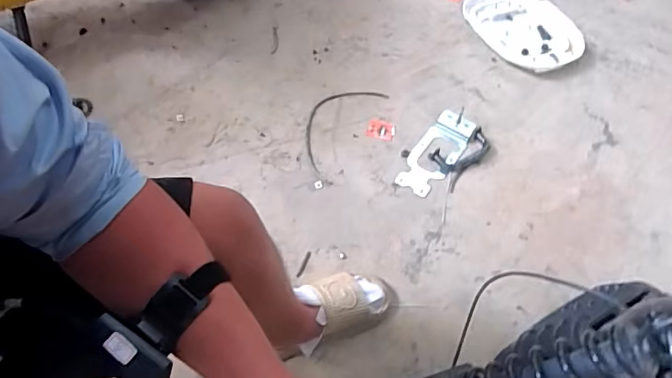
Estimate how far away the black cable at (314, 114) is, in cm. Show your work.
Edges: (386, 94), (317, 177)
Real span ≈ 27.8 cm
Span in the image = √((386 - 317)² + (177 - 94)²) = 108 px
Focal length ≈ 490 px
Depth = focal length · real span / span in the image = 490 · 27.8 / 108 = 126.1 cm
